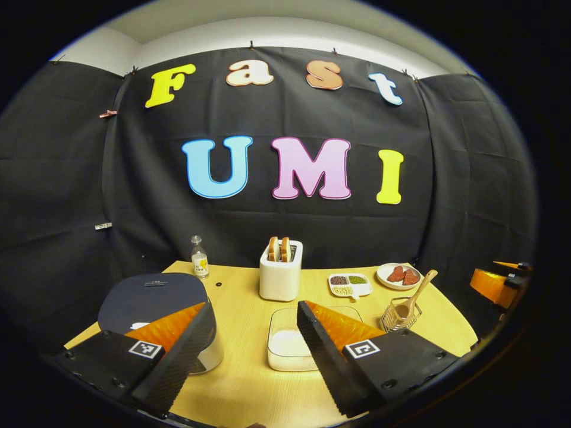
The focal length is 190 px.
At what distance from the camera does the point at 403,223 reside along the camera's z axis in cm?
90.0

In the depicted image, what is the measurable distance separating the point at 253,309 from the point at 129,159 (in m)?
1.006

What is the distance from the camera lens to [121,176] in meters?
0.725

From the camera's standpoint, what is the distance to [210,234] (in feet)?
2.724

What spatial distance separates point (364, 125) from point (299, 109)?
338mm

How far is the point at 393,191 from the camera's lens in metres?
0.869

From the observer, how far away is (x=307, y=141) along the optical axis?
79.9 cm

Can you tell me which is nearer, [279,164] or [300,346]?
[300,346]

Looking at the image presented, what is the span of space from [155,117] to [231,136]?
470 millimetres

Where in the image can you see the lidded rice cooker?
[154,309]

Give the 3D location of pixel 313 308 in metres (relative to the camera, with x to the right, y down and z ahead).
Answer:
(0.023, 0.078, 0.124)

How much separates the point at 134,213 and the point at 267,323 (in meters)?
0.884

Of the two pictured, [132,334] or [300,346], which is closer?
[132,334]

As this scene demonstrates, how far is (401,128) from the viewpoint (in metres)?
0.822

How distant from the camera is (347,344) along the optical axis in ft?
0.240

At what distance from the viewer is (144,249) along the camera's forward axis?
0.791 metres

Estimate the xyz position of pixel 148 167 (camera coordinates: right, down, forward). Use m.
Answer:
(-0.669, -0.274, 0.736)

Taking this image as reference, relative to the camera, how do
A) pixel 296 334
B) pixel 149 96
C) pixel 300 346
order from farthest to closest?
pixel 149 96
pixel 296 334
pixel 300 346
